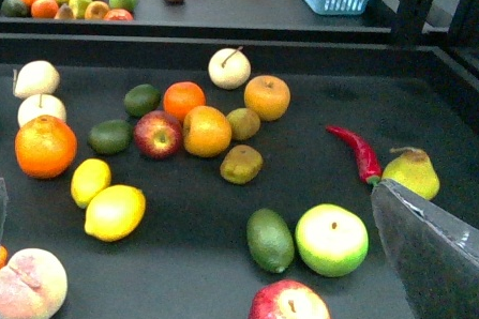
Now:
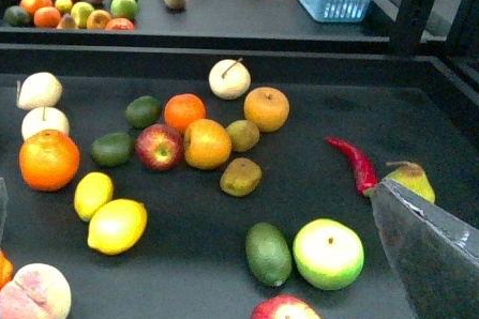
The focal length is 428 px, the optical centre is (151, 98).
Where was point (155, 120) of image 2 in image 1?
[154, 108]
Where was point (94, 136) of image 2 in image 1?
[92, 123]
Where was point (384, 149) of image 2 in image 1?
[387, 137]
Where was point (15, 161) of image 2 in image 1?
[11, 148]
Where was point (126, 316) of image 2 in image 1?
[124, 302]
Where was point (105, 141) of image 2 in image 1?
[103, 129]
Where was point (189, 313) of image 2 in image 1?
[188, 299]
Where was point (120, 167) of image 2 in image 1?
[118, 154]
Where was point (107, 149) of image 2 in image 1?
[105, 136]
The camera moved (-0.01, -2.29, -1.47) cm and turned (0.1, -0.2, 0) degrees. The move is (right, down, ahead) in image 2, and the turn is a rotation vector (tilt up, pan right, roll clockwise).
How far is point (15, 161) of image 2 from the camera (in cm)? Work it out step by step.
Same point in image 1: (11, 148)
Lens distortion: small
Corrected for the turn = (11, 148) rotated by (-0.1, 0.2, 0) degrees = (13, 149)
Shift in y = 149 - 161 = -12 px
Pixels from centre = 149 - 98 = 51 px
Depth = (focal length · move down - pixels from centre · move ahead) / shift = (428 · (-2.29) - 51 · (-1.47)) / (-12) = (-980.12 - (-74.97)) / (-12) = -905.15 / (-12) = 75.4 cm
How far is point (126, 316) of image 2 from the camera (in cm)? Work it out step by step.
Same point in image 1: (124, 302)
Lens distortion: small
Corrected for the turn = (124, 302) rotated by (-0.1, 0.2, 0) degrees = (125, 303)
Shift in y = 303 - 316 = -13 px
Pixels from centre = 303 - 98 = 205 px
Depth = (focal length · move down - pixels from centre · move ahead) / shift = (428 · (-2.29) - 205 · (-1.47)) / (-13) = (-980.12 - (-301.35)) / (-13) = -678.77 / (-13) = 52.2 cm
